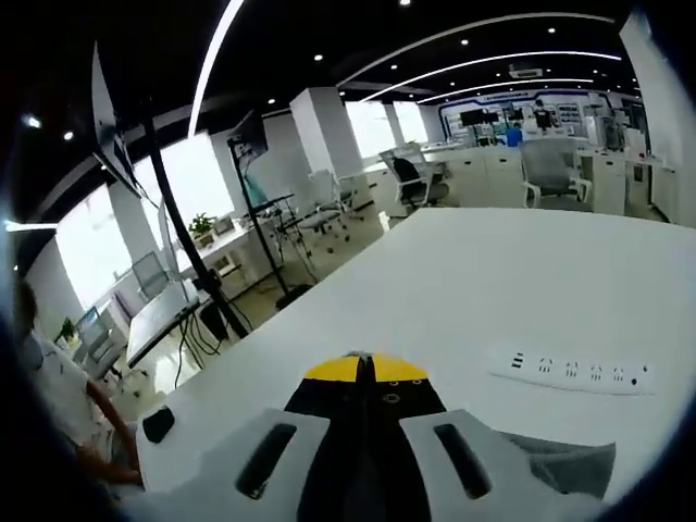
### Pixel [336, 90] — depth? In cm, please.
372.1 cm

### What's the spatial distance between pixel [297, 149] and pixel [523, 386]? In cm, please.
507.3 cm

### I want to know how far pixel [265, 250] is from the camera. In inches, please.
65.1 in

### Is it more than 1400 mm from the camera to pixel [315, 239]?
Yes

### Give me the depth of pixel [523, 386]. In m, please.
0.189 m

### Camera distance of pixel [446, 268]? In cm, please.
47.8 cm

